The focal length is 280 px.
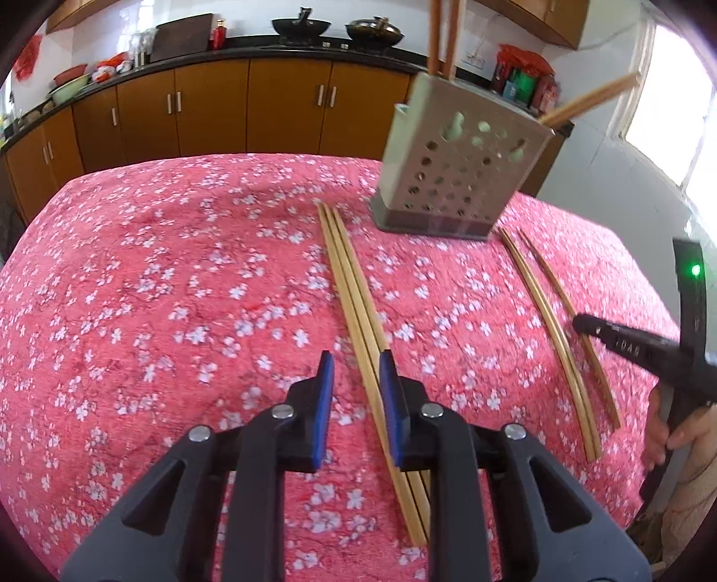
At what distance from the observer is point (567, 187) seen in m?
1.333

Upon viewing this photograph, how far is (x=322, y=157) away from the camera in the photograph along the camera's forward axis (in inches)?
12.60

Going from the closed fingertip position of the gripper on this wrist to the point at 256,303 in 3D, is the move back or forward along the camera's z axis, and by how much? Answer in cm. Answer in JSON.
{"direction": "forward", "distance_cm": 3.7}

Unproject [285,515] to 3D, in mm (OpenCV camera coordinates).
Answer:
(-33, 104, 94)

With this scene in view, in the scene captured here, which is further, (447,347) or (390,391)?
(447,347)

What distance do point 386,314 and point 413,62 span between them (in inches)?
76.66

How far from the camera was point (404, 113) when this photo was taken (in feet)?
0.582

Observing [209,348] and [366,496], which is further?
[209,348]

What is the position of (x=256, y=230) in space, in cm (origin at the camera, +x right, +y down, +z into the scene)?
(-8.2, -5.1, 21.1)

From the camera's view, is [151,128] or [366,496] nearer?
[366,496]

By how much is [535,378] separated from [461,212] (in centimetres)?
16.1

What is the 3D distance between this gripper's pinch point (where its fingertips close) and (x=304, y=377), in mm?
34

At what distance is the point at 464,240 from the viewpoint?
265mm

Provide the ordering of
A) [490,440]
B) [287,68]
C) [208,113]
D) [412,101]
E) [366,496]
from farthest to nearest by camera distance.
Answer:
1. [208,113]
2. [287,68]
3. [412,101]
4. [366,496]
5. [490,440]

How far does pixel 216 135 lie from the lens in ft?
3.566

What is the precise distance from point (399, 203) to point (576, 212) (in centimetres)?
179.2

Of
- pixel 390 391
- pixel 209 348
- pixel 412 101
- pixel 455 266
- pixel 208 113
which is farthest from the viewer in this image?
pixel 208 113

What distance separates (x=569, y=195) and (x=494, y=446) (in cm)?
197.5

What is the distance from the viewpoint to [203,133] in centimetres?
105.2

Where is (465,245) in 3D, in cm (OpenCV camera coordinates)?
(10.8, -4.7, 25.8)

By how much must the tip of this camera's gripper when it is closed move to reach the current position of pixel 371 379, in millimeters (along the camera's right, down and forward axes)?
(8, 14, 17)

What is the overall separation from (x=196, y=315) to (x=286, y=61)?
128.3 cm

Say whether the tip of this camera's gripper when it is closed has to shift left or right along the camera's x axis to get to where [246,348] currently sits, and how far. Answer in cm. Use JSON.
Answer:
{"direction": "left", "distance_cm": 6.3}

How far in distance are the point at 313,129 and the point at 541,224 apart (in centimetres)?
119.4

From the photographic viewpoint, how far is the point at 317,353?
15.5cm

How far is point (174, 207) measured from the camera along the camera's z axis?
0.693 feet

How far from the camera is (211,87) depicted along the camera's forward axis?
0.875 m
